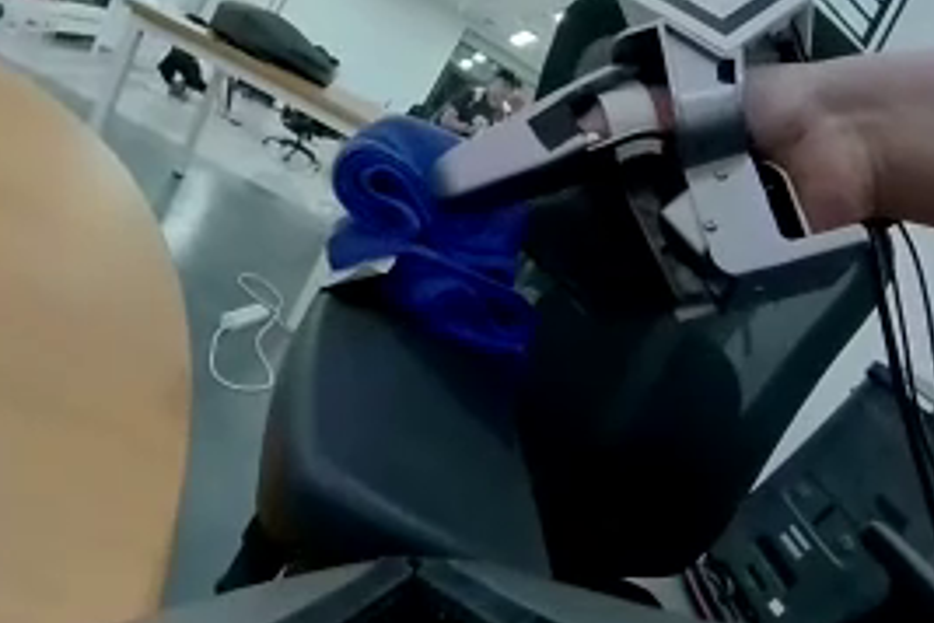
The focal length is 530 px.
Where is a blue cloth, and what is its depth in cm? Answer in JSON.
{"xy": [453, 271], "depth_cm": 22.9}
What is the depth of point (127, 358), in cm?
21.5
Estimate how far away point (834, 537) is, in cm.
127.4
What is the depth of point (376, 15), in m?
5.710
